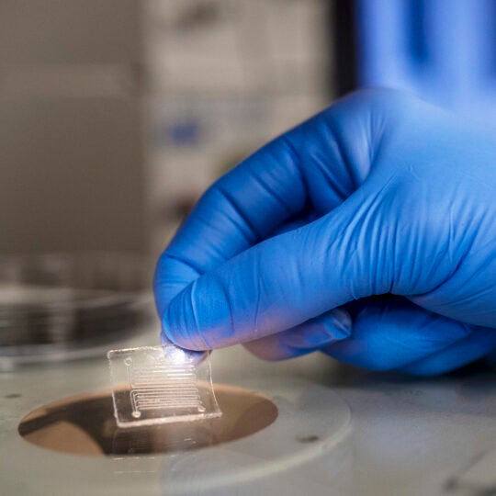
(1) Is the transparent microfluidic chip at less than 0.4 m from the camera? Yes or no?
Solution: yes
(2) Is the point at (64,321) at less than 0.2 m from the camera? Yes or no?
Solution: no
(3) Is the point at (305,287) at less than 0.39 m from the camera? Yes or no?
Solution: yes
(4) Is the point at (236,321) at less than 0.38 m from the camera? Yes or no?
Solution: yes
